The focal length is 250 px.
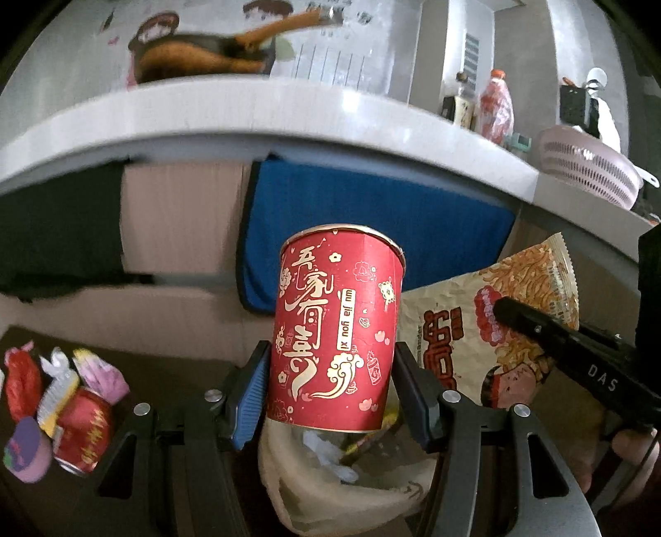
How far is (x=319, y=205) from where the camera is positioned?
25.4 cm

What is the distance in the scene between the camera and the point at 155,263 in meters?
0.248

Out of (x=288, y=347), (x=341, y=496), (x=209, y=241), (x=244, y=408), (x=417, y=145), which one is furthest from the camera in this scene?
(x=209, y=241)

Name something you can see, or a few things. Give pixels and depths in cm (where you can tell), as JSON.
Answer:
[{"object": "white counter", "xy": [289, 120], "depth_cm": 19.0}, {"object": "dark low table", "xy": [174, 372], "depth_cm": 29.2}, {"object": "pink basket", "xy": [586, 165]}, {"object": "red paper cup", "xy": [337, 326], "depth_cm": 8.9}, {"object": "pale trash bag", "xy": [331, 483], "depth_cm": 18.6}, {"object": "packet", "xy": [487, 326], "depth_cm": 16.2}]

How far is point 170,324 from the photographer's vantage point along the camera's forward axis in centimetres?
29.1

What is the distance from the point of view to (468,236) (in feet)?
1.028

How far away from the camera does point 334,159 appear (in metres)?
0.251

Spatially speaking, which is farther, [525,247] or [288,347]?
[525,247]

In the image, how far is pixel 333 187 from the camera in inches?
9.80

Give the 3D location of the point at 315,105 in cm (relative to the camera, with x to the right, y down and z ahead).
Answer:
(-1.5, -15.5, 18.7)

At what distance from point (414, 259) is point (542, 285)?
0.187 m

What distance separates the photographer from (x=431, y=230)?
29.7 centimetres

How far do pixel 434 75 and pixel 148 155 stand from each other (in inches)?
30.34

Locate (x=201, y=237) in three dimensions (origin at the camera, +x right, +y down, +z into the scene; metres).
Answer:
(-0.142, -0.045, 0.248)

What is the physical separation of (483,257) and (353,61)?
2.414 ft

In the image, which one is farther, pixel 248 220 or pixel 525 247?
pixel 525 247

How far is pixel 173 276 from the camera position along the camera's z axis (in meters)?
0.277

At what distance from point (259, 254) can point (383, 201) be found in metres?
0.147
